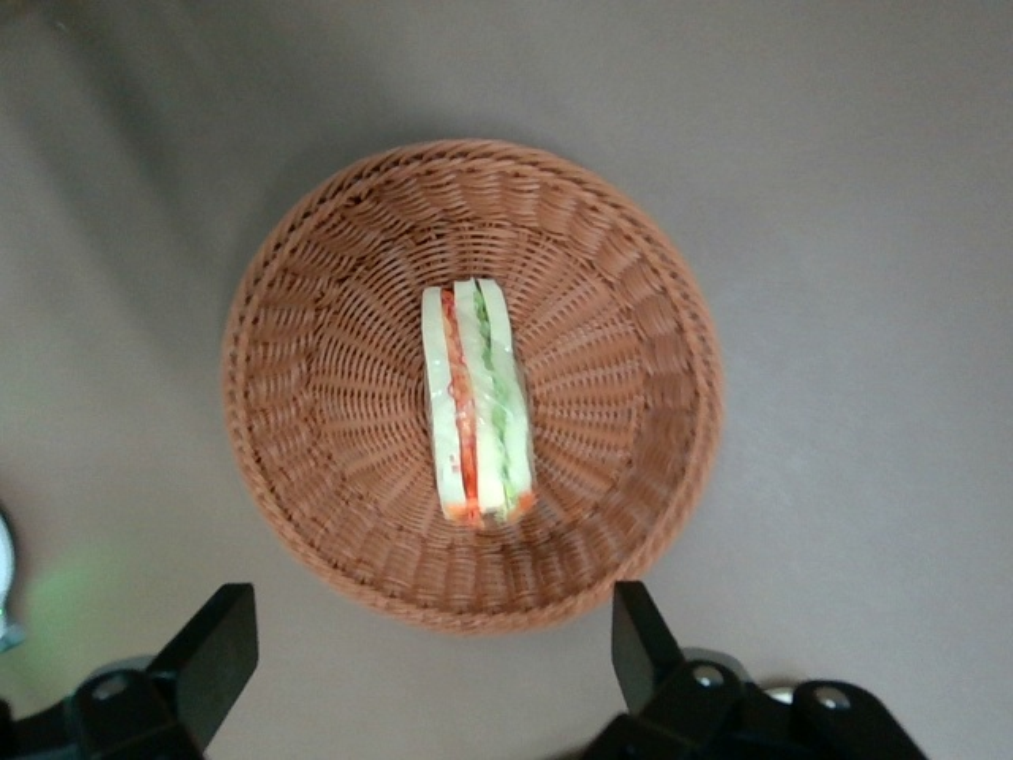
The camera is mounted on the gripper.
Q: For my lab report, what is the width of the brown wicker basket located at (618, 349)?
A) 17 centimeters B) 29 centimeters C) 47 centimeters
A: B) 29 centimeters
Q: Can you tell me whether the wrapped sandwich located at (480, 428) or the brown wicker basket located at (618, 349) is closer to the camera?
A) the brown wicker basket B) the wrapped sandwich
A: B) the wrapped sandwich
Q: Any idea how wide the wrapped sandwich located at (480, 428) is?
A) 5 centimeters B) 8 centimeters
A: A) 5 centimeters
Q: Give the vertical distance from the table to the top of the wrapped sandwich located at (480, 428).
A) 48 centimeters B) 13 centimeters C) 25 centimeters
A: B) 13 centimeters
